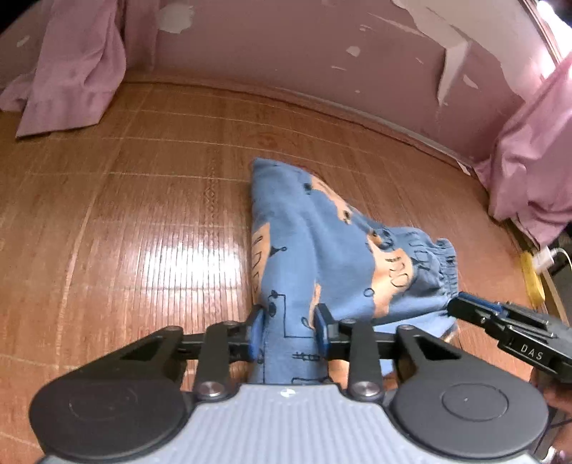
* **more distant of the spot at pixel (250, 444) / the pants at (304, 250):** the pants at (304, 250)
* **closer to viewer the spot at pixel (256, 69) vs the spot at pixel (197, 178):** the spot at pixel (197, 178)
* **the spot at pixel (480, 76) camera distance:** 0.44 m
